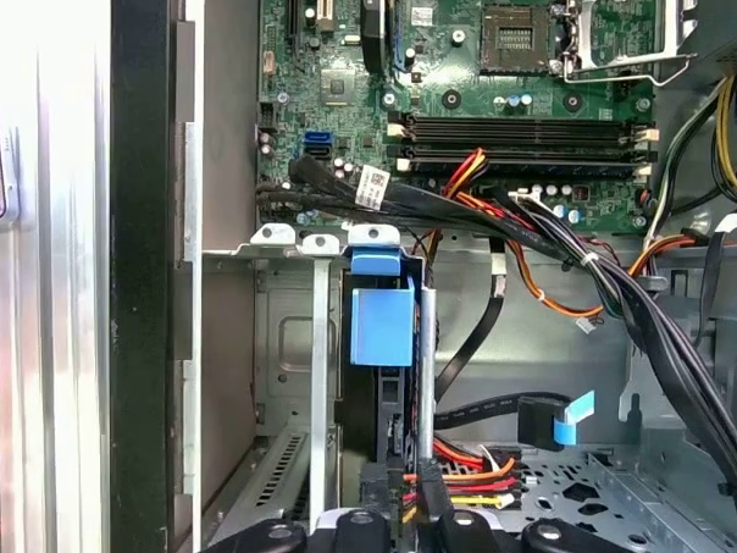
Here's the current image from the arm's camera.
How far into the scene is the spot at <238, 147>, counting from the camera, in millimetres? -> Depth: 273 millimetres.
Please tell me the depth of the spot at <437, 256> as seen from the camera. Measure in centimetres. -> I'd say 31.7 centimetres.
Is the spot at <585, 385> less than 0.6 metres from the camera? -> Yes
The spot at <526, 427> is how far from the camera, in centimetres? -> Estimated at 14.7 centimetres.
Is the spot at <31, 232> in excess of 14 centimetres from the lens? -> Yes
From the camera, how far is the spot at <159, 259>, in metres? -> It's roughly 0.149 metres from the lens.
